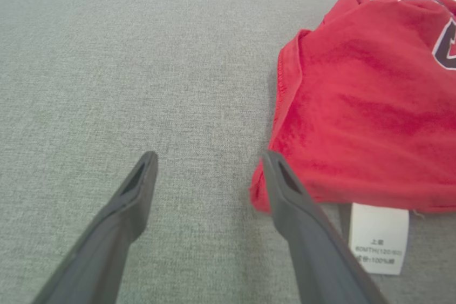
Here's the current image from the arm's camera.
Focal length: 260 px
(1) the white care label at (378,230) broader than 5cm
Solution: nope
